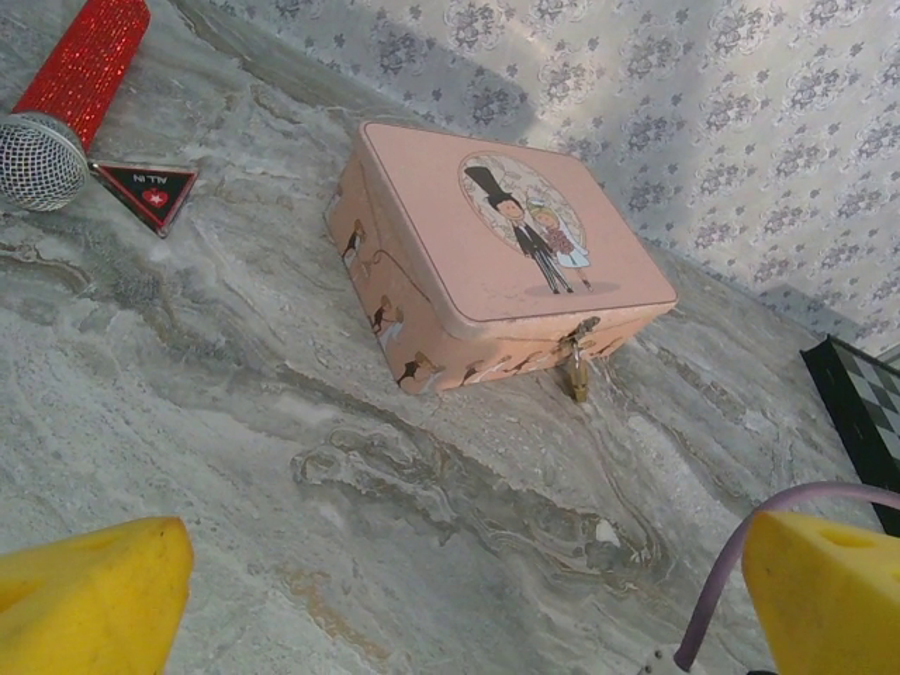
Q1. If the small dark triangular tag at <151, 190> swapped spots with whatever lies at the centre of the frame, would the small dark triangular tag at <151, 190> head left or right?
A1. right

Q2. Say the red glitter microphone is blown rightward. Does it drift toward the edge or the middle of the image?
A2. the middle

